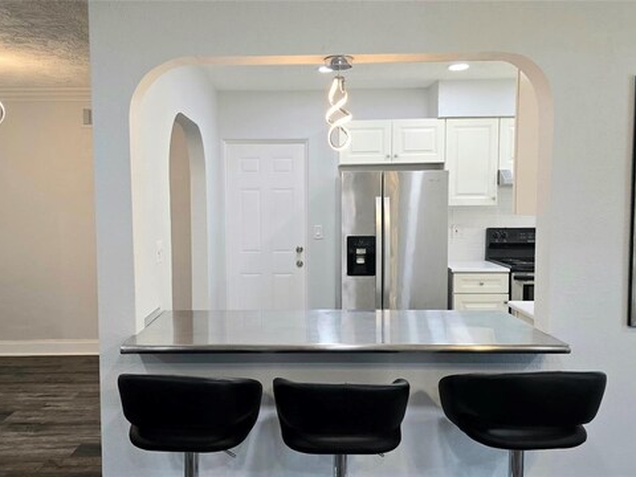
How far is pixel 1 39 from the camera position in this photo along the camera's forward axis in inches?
108

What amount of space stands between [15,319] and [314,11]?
399 centimetres

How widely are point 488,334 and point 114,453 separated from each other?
66.5 inches

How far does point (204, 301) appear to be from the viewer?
12.2ft

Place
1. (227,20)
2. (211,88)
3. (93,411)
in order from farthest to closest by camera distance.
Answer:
(211,88) > (93,411) > (227,20)

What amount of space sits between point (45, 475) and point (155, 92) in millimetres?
2065

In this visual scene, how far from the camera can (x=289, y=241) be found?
178 inches

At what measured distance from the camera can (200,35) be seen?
1.99m

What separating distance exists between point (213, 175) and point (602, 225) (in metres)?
2.93

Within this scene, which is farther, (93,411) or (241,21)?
(93,411)

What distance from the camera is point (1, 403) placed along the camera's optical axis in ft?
10.7

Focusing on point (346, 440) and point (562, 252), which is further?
point (562, 252)

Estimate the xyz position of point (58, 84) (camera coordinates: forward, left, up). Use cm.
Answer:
(392, 218, 130)

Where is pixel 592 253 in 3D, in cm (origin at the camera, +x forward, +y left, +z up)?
(210, -115, -6)

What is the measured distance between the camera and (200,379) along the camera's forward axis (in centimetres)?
161

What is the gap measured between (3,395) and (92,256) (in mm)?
1346

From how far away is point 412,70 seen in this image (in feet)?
12.4

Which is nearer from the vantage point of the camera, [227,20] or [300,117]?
[227,20]

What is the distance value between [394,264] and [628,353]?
1.95 m

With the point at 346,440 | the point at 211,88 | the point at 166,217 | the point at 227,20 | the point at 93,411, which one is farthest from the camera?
the point at 211,88

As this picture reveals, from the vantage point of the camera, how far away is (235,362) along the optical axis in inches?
81.3

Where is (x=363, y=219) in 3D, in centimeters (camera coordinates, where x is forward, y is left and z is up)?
(393, -37, 16)

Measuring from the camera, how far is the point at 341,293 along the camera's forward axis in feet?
13.7
